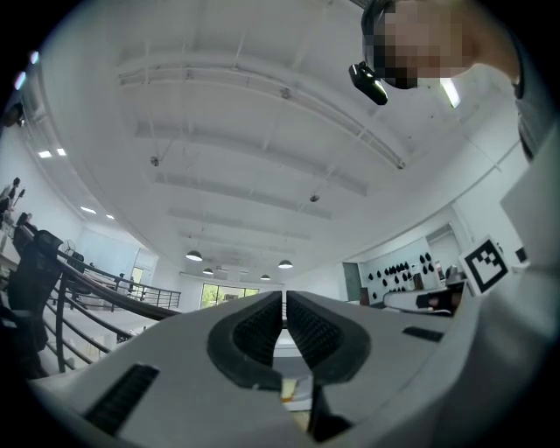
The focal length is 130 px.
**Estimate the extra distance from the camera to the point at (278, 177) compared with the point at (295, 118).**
3.8 ft

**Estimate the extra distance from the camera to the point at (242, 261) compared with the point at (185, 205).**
9.6 ft

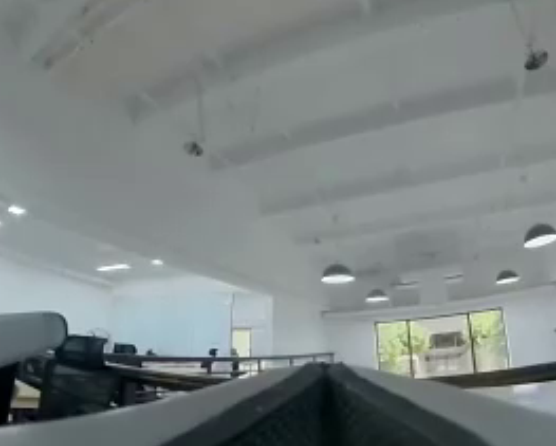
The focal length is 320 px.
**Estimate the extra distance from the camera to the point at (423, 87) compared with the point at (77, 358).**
5.0 ft

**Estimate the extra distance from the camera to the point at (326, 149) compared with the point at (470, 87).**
4.0 ft

